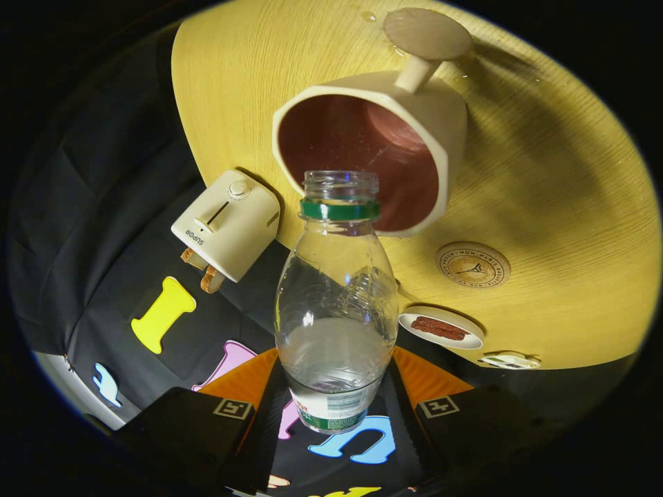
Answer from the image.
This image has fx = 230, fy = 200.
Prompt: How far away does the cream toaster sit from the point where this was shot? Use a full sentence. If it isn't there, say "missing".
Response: The cream toaster appears at a camera distance of 313 mm.

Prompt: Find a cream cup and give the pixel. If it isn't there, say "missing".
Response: column 373, row 138

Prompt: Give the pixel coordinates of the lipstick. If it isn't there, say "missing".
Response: missing

